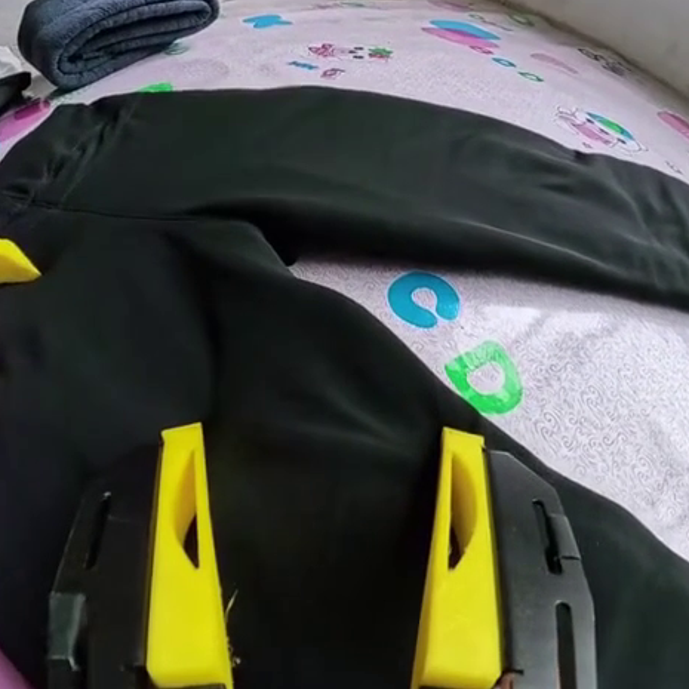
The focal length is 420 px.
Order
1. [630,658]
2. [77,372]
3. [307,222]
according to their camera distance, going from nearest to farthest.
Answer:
1. [630,658]
2. [77,372]
3. [307,222]

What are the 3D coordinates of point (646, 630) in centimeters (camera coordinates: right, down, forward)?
(30.3, 25.8, 27.7)

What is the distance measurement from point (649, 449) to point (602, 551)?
23.7cm

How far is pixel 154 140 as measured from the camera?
0.791 metres

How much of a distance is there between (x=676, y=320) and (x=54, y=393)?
0.973 m

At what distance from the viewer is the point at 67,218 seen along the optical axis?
626 millimetres

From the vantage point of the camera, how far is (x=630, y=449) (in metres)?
0.474

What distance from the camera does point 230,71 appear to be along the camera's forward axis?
114.8 cm

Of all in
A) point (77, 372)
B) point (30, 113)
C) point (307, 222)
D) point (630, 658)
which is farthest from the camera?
point (30, 113)

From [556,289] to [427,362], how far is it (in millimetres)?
283

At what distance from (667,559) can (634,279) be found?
490 millimetres

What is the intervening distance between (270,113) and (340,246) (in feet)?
1.400

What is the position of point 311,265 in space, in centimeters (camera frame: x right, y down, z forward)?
(-4.8, -11.9, 62.8)

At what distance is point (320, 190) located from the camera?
65.4 cm

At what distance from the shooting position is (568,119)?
1.098m

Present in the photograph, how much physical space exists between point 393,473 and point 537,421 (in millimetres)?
227

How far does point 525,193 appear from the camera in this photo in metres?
0.719

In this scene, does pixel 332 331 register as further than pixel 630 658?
Yes

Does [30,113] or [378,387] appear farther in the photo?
[30,113]

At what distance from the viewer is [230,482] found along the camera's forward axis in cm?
38.3

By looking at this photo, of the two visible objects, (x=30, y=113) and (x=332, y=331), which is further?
(x=30, y=113)

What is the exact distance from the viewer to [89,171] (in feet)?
2.418

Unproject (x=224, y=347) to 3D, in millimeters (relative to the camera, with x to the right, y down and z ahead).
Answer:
(-139, 1, 473)
